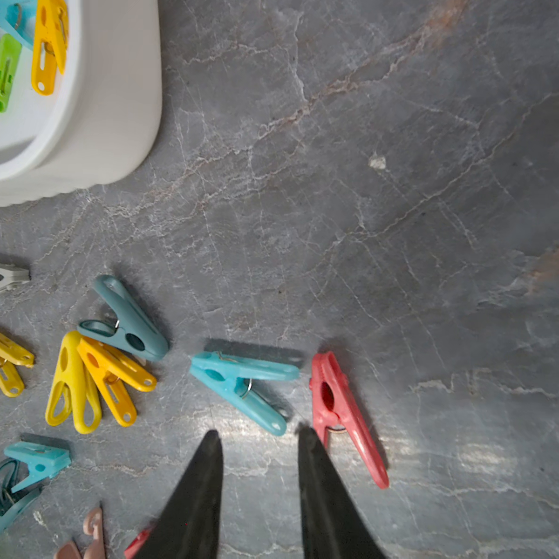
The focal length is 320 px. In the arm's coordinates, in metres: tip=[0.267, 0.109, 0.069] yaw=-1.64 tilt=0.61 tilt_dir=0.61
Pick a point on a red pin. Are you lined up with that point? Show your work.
Red pin: at (347, 416)
Going straight down, the gripper lands at: (305, 385)
Offset right in the picture ≈ 0.021 m
Offset up in the picture ≈ -0.007 m
Picture right, in the arm's axes = (cos(yaw), sin(yaw)) = (cos(-1.64), sin(-1.64)) = (-0.069, -0.998)
Picture up, in the arm's axes = (-sin(yaw), cos(yaw)) = (0.998, -0.069)
Move = offset right × picture right + offset up × picture up = 0.021 × (-0.069, -0.998) + (-0.007) × (0.998, -0.069) = (-0.008, -0.020) m
Target = tip + move = (0.267, 0.109) + (-0.008, -0.020) = (0.259, 0.089) m
Length of the move = √((-0.008)² + (-0.020)²) = 0.022 m
Lined up (within 0.02 m)? 0.022 ≥ 0.02, so no
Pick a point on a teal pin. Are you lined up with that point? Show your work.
Teal pin: at (239, 388)
Going straight down, the gripper lands at: (305, 385)
Offset right in the picture ≈ -0.032 m
Offset up in the picture ≈ -0.004 m
Picture right, in the arm's axes = (cos(yaw), sin(yaw)) = (cos(-1.64), sin(-1.64)) = (-0.069, -0.998)
Picture up, in the arm's axes = (-sin(yaw), cos(yaw)) = (0.998, -0.069)
Move = offset right × picture right + offset up × picture up = -0.032 × (-0.069, -0.998) + (-0.004) × (0.998, -0.069) = (-0.002, 0.032) m
Target = tip + move = (0.267, 0.109) + (-0.002, 0.032) = (0.265, 0.141) m
Length of the move = √((-0.002)² + 0.032²) = 0.032 m
Lined up (within 0.02 m)? 0.032 ≥ 0.02, so no
